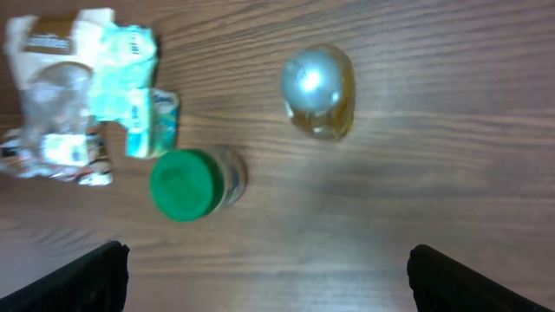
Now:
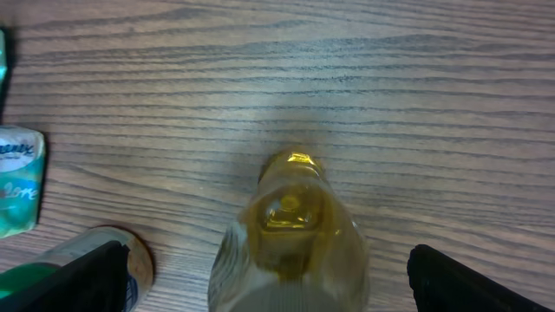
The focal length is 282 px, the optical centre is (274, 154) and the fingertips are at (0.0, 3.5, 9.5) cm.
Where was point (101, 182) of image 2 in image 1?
[209, 120]
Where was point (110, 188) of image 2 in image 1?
[215, 123]
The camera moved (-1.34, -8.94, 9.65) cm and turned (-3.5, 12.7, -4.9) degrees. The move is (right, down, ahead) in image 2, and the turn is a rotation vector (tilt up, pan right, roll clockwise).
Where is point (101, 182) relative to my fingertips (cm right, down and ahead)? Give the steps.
Match in image 1: (209, 120)
Lens distortion: small
With the camera's turn undone = (209, 120) rotated by (3.5, -12.7, 4.9) degrees = (142, 90)
Parallax in y = 90 - 182 = -92 px
Pixels from centre = 90 - 154 = -64 px
Depth = (focal length * move down - pixels from centre * move ahead) / parallax = (282 * (-8.94) - (-64) * 9.65) / (-92) = (-2521.08 - (-617.6)) / (-92) = -1903.48 / (-92) = 20.7 cm
Right of the camera: about -12.9 cm
Down from the camera: about 2.1 cm
Offset = (right, down, depth) - fingertips = (-12.9, 2.1, 20.7) - (0.0, 3.5, 9.5) = (-12.9, -1.4, 11.2) cm
If I closed now, would that point be between the fingertips? no
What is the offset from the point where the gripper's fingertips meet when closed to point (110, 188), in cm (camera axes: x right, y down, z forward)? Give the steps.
Match in image 1: (215, 123)
Lens distortion: small
With the camera's turn undone = (215, 123) rotated by (3.5, -12.7, 4.9) degrees = (149, 94)
Parallax in y = 94 - 188 = -94 px
Pixels from centre = 94 - 154 = -60 px
Depth = (focal length * move down - pixels from centre * move ahead) / parallax = (282 * (-8.94) - (-60) * 9.65) / (-94) = (-2521.08 - (-579)) / (-94) = -1942.08 / (-94) = 20.7 cm
Right of the camera = (x - centre x) * depth / focal length = (110 - 274) * 20.7 / 282 = -12.0 cm
Down from the camera = (y - centre y) * depth / focal length = (188 - 154) * 20.7 / 282 = 2.5 cm
Offset = (right, down, depth) - fingertips = (-12.0, 2.5, 20.7) - (0.0, 3.5, 9.5) = (-12.0, -1.0, 11.2) cm
If I closed now, would that point be between the fingertips? no
